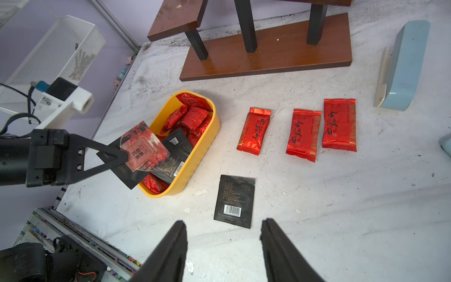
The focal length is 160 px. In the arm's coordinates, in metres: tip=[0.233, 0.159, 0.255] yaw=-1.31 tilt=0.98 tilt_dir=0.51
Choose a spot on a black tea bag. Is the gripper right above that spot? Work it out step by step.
Black tea bag: at (235, 193)
Going straight down, the gripper lands at: (267, 226)
Error right in the picture ≈ -0.058 m
Error up in the picture ≈ 0.058 m
Picture right, in the arm's axes = (cos(yaw), sin(yaw)) = (cos(-1.31), sin(-1.31)) = (0.258, -0.966)
Picture up, in the arm's axes = (-sin(yaw), cos(yaw)) = (0.966, 0.258)
Move = error right × picture right + error up × picture up = -0.058 × (0.258, -0.966) + 0.058 × (0.966, 0.258) = (0.041, 0.071) m
New position = tip + move = (0.233, 0.159) + (0.041, 0.071) = (0.274, 0.230) m
Distance to move = √(0.041² + 0.071²) = 0.082 m
Lined up (within 0.02 m)? 0.082 ≥ 0.02, so no
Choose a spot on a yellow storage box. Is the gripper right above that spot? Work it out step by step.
Yellow storage box: at (173, 104)
Going straight down, the gripper lands at: (267, 226)
Error right in the picture ≈ -0.215 m
Error up in the picture ≈ 0.277 m
Picture right, in the arm's axes = (cos(yaw), sin(yaw)) = (cos(-1.31), sin(-1.31)) = (0.258, -0.966)
Picture up, in the arm's axes = (-sin(yaw), cos(yaw)) = (0.966, 0.258)
Move = error right × picture right + error up × picture up = -0.215 × (0.258, -0.966) + 0.277 × (0.966, 0.258) = (0.212, 0.279) m
New position = tip + move = (0.233, 0.159) + (0.212, 0.279) = (0.445, 0.438) m
Distance to move = √(0.212² + 0.279²) = 0.350 m
Lined up (within 0.02 m)? 0.350 ≥ 0.02, so no
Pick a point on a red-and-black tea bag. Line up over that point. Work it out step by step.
Red-and-black tea bag: at (339, 137)
Going straight down, the gripper lands at: (267, 226)
Error right in the picture ≈ 0.152 m
Error up in the picture ≈ 0.143 m
Picture right, in the arm's axes = (cos(yaw), sin(yaw)) = (cos(-1.31), sin(-1.31)) = (0.258, -0.966)
Picture up, in the arm's axes = (-sin(yaw), cos(yaw)) = (0.966, 0.258)
Move = error right × picture right + error up × picture up = 0.152 × (0.258, -0.966) + 0.143 × (0.966, 0.258) = (0.177, -0.110) m
New position = tip + move = (0.233, 0.159) + (0.177, -0.110) = (0.410, 0.049) m
Distance to move = √(0.177² + (-0.110)²) = 0.208 m
Lined up to begin with (within 0.02 m)? 0.208 ≥ 0.02, so no
